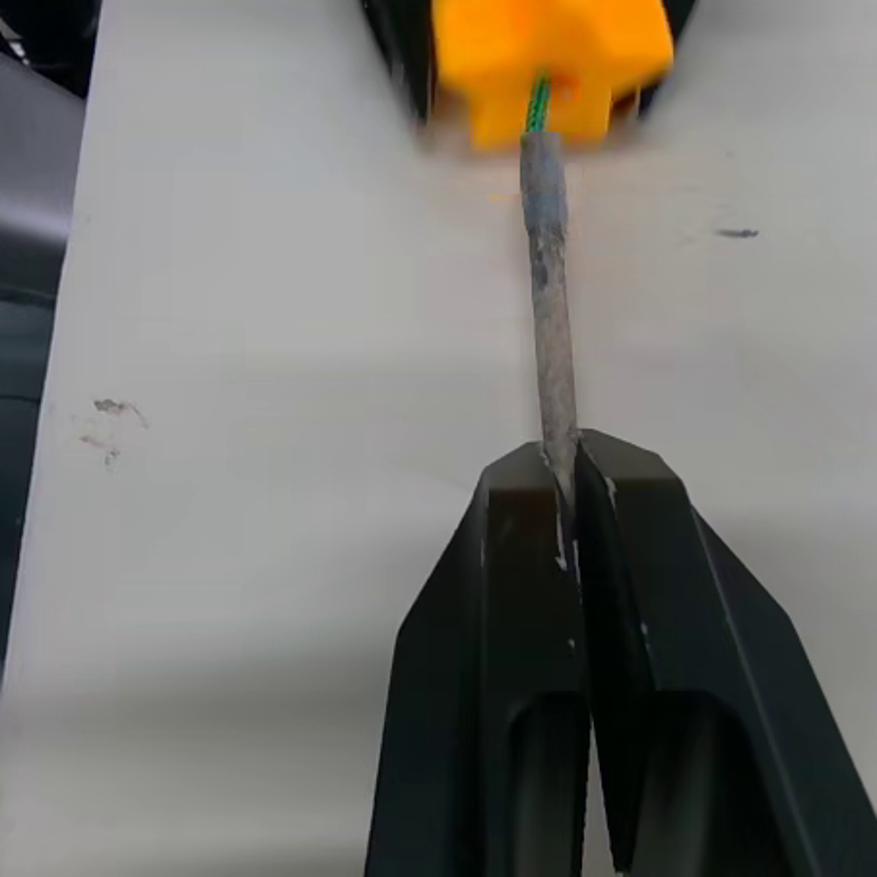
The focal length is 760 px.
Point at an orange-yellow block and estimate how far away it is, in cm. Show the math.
Location: (573, 14)
Endpoints: (437, 47), (672, 47)
Size in the image = 672 - 437 = 235 px
True size ≈ 3.3 cm
Distance = focal length · true size / size in the image = 760 · 3.3 / 235 = 10.7 cm
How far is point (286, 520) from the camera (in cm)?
10.2
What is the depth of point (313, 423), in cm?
10.6
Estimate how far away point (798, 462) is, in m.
0.107
